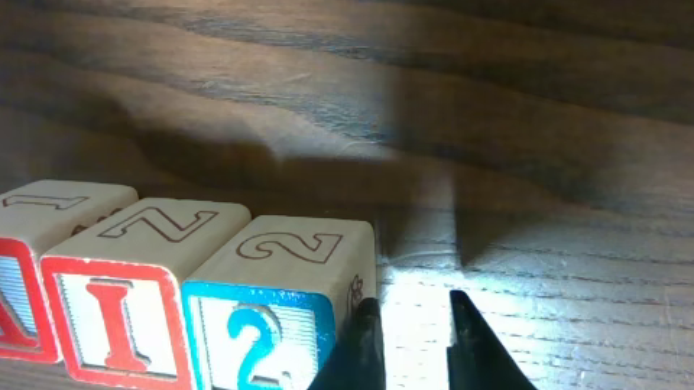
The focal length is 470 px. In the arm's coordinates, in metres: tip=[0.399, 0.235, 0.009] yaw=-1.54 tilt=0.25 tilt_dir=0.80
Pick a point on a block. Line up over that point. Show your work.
Block: at (2, 231)
Spot straight below the gripper: (412, 295)
Offset right in the picture ≈ -0.077 m
Offset up in the picture ≈ 0.020 m
Picture right, in the arm's axes = (cos(yaw), sin(yaw)) = (cos(-1.54), sin(-1.54)) = (0.031, -1.000)
Picture up, in the arm's axes = (-sin(yaw), cos(yaw)) = (1.000, 0.031)
Move = offset right × picture right + offset up × picture up = -0.077 × (0.031, -1.000) + 0.020 × (1.000, 0.031) = (0.018, 0.078) m
New position = tip + move = (0.399, 0.235) + (0.018, 0.078) = (0.417, 0.313) m
Distance to move = √(0.018² + 0.078²) = 0.080 m
Lined up to begin with (within 0.02 m)? 0.080 ≥ 0.02, so no
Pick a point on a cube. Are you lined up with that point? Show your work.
Cube: at (275, 292)
Spot straight below the gripper: (412, 295)
Offset right in the picture ≈ -0.020 m
Offset up in the picture ≈ 0.015 m
Picture right, in the arm's axes = (cos(yaw), sin(yaw)) = (cos(-1.54), sin(-1.54)) = (0.031, -1.000)
Picture up, in the arm's axes = (-sin(yaw), cos(yaw)) = (1.000, 0.031)
Move = offset right × picture right + offset up × picture up = -0.020 × (0.031, -1.000) + 0.015 × (1.000, 0.031) = (0.014, 0.020) m
New position = tip + move = (0.399, 0.235) + (0.014, 0.020) = (0.413, 0.255) m
Distance to move = √(0.014² + 0.020²) = 0.024 m
Lined up (within 0.02 m)? 0.024 ≥ 0.02, so no
